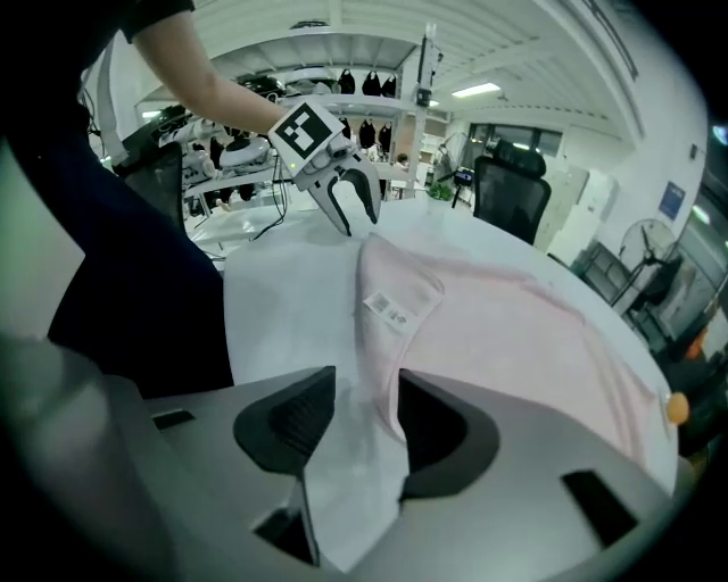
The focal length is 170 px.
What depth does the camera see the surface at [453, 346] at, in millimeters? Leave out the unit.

157

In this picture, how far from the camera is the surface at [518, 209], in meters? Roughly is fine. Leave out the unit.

0.75

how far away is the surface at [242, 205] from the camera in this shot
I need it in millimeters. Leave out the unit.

1378

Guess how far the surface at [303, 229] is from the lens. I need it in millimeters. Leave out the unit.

325

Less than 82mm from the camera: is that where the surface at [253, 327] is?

No

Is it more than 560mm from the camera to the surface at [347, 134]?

Yes

